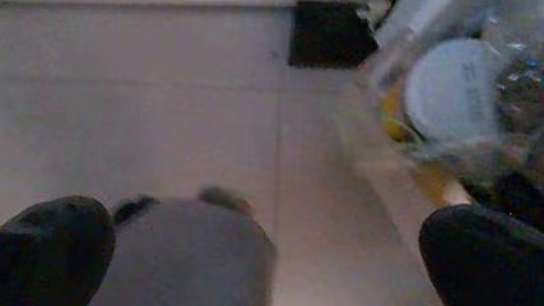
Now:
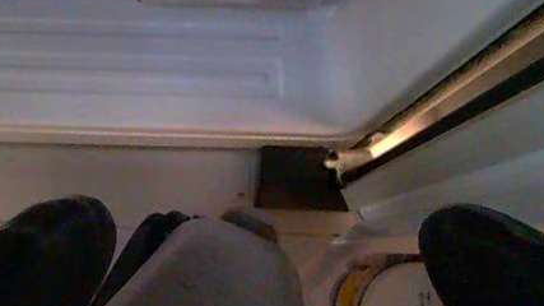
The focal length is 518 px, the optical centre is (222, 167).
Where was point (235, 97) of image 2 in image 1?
out of view
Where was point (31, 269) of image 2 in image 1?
on the gripper
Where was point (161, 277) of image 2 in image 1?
on the gripper
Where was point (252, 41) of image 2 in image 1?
out of view
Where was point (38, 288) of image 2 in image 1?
on the gripper
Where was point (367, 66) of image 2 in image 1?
out of view
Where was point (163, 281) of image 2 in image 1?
on the gripper
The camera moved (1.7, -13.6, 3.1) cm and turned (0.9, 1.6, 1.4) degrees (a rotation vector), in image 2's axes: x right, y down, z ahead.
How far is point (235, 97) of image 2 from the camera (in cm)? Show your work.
Same point in image 1: out of view, so can't triangulate
Estimated depth ≈ 42.7 cm
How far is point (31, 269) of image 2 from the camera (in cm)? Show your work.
Same point in image 1: it moves with the camera, so can't triangulate
Estimated depth ≈ 7.2 cm
